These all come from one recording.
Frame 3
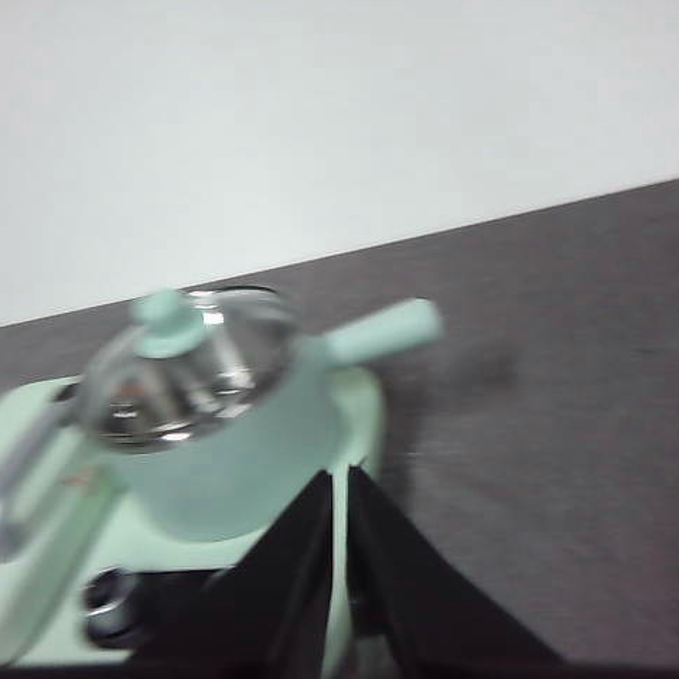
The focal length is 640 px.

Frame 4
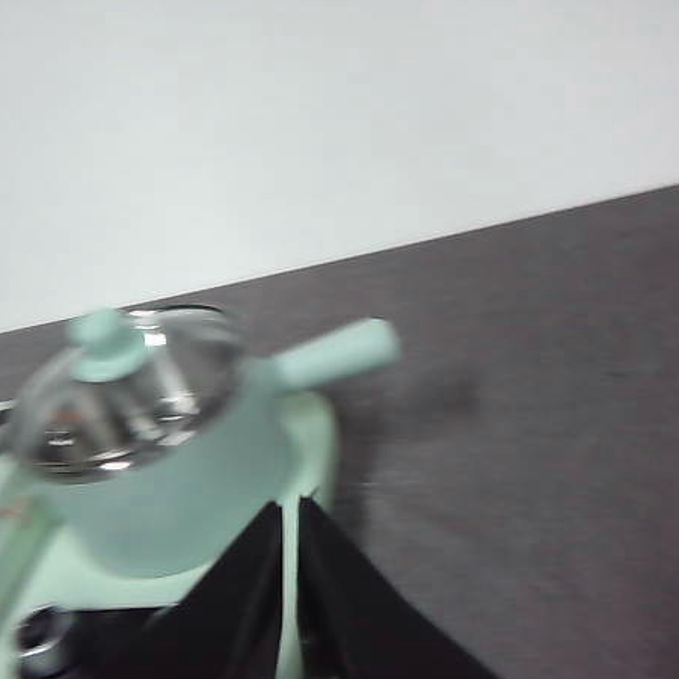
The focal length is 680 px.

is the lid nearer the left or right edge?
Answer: Left.
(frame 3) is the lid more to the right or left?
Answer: Left.
